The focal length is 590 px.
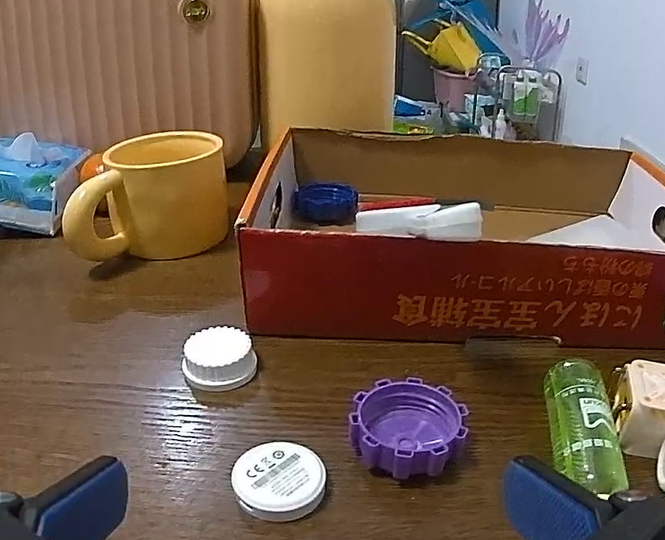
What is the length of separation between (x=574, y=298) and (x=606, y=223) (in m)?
0.229

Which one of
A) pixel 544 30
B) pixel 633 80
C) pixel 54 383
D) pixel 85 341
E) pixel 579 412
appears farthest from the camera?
pixel 544 30

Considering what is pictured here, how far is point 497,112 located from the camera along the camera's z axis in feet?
6.915

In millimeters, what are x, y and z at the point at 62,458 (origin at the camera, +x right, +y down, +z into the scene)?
(-131, 90, 256)

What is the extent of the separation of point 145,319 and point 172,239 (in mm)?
86

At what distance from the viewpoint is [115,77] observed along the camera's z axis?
531mm

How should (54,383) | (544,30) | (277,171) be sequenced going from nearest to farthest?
(54,383) < (277,171) < (544,30)

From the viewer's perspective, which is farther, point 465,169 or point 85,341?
point 465,169

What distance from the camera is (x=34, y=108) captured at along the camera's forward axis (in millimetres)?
539

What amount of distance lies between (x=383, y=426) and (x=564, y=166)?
0.355 m

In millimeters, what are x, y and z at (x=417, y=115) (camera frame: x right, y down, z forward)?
(429, -789, 2914)

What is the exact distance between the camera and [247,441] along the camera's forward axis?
10.75 inches

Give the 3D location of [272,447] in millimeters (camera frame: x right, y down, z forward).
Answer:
(-27, 79, 257)

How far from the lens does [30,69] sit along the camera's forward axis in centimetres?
52.0

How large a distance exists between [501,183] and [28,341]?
41.6cm

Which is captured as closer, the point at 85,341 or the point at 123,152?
the point at 85,341

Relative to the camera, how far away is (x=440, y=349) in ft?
1.119

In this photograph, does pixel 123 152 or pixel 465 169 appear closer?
pixel 123 152

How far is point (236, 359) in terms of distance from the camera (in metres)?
0.305

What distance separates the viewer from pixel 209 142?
0.471m

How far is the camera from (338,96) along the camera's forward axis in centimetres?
55.5

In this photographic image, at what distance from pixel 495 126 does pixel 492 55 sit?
1.401ft

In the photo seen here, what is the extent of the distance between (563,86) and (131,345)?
2059mm
